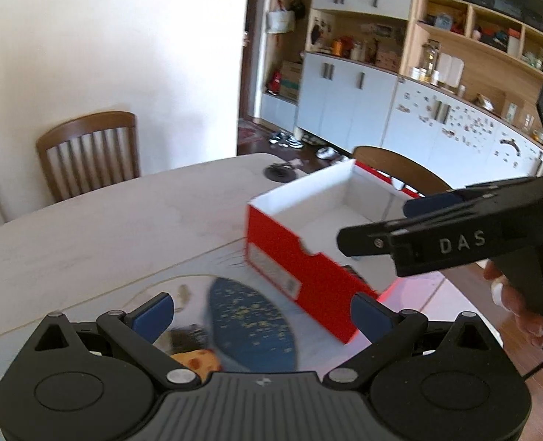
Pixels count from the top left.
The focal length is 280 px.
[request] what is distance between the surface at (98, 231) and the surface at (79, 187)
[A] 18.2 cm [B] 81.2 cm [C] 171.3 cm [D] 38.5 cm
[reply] B
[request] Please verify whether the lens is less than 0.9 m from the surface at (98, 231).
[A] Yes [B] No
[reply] A
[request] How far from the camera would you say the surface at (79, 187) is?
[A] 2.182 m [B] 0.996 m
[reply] B
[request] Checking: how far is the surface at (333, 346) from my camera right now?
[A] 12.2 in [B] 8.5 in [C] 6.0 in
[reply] A
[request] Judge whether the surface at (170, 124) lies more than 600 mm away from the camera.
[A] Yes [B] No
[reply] A
